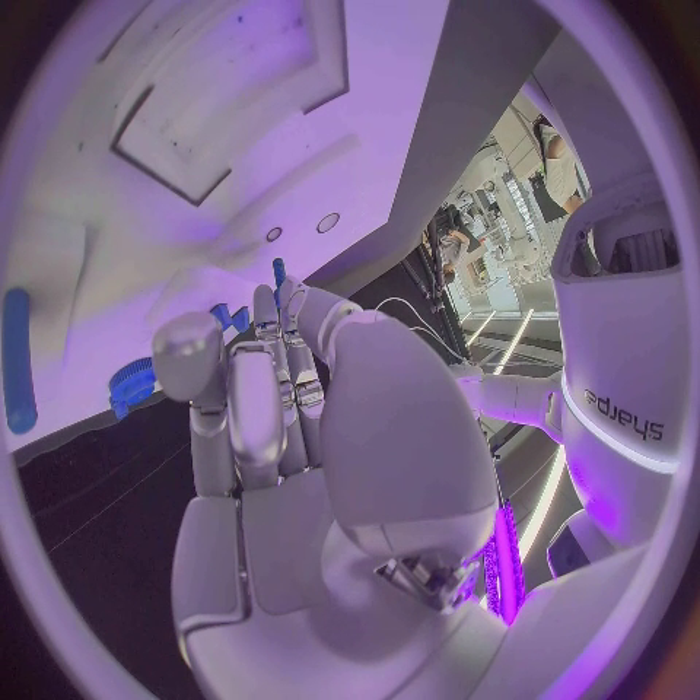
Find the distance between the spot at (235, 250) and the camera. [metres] 0.112 m.
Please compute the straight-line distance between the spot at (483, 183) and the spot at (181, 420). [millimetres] 3319 mm.
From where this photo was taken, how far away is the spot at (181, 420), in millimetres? 628 mm.
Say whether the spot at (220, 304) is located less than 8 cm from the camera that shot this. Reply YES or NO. NO.
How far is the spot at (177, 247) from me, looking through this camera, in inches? 3.0 in.
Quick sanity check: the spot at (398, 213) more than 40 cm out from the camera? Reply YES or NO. NO.
